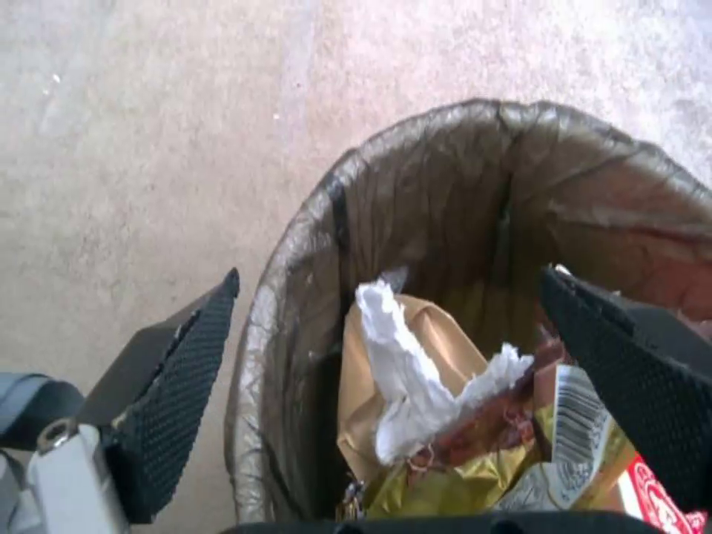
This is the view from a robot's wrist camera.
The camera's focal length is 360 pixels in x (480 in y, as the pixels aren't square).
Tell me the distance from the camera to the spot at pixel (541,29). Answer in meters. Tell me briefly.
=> The depth of the spot at pixel (541,29) is 0.657 metres.
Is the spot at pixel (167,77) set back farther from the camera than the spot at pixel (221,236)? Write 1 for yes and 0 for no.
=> 1
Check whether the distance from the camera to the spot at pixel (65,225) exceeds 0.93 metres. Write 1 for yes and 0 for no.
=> 0
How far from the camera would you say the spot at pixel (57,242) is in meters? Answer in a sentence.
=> The image puts the spot at pixel (57,242) at a depth of 0.492 metres.
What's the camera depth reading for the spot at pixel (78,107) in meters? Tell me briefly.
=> The depth at the spot at pixel (78,107) is 0.586 metres.
